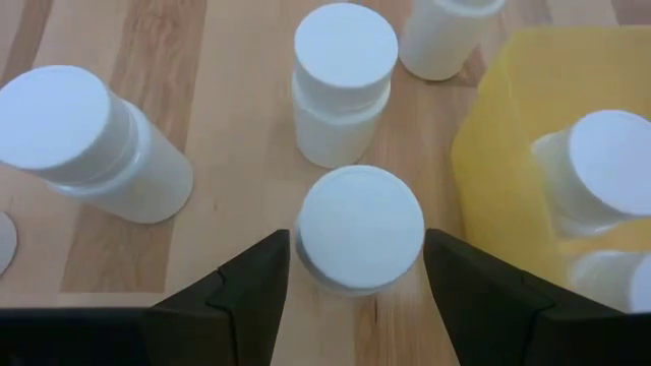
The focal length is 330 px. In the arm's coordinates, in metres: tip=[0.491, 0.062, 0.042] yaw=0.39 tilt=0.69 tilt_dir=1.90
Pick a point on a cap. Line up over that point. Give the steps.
Cap: pixel (344, 39)
Going straight down, the gripper lands at: (359, 241)
Gap right in the picture ≈ -0.006 m
Gap up in the picture ≈ 0.065 m
Picture right, in the arm's axes = (cos(yaw), sin(yaw)) = (cos(0.39), sin(0.39)) = (0.925, 0.380)
Picture up, in the arm's axes = (-sin(yaw), cos(yaw)) = (-0.380, 0.925)
Move = gap right · picture right + gap up · picture up = -0.006 · (0.925, 0.380) + 0.065 · (-0.380, 0.925) = (-0.030, 0.058) m
Goal = tip + move = (0.491, 0.062) + (-0.030, 0.058) = (0.461, 0.120) m
Length of the move = √((-0.030)² + 0.058²) = 0.065 m
Lined up to begin with (within 0.02 m)? 0.065 ≥ 0.02, so no
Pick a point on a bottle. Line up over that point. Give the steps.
Bottle: pixel (79, 138)
Going straight down, the gripper lands at: (359, 241)
Gap right in the picture ≈ -0.084 m
Gap up in the picture ≈ 0.026 m
Picture right, in the arm's axes = (cos(yaw), sin(yaw)) = (cos(0.39), sin(0.39)) = (0.925, 0.380)
Picture up, in the arm's axes = (-sin(yaw), cos(yaw)) = (-0.380, 0.925)
Move = gap right · picture right + gap up · picture up = -0.084 · (0.925, 0.380) + 0.026 · (-0.380, 0.925) = (-0.088, -0.008) m
Goal = tip + move = (0.491, 0.062) + (-0.088, -0.008) = (0.403, 0.054) m
Length of the move = √((-0.088)² + (-0.008)²) = 0.088 m
Lined up to begin with (within 0.02 m)? 0.088 ≥ 0.02, so no
